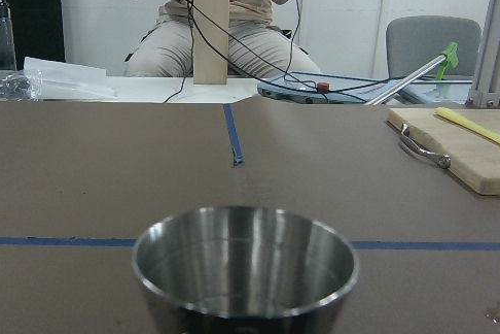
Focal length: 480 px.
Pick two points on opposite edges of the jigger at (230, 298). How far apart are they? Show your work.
Physical size ≈ 8.3 cm
Endpoints: (146, 298), (344, 298)
Size in pixels = 344 − 146 = 198 px
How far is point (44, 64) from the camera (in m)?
1.12
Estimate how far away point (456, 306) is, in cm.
28.5
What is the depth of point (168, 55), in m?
1.49
